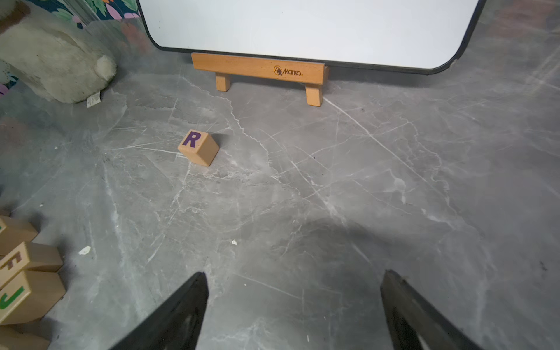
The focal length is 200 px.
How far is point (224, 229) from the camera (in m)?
0.21
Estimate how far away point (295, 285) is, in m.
0.17
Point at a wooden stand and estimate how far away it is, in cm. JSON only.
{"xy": [308, 73], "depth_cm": 22.3}
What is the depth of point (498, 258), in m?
0.16
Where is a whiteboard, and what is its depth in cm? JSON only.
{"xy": [411, 35], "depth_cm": 19.1}
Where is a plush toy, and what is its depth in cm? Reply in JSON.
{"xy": [59, 60], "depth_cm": 31.2}
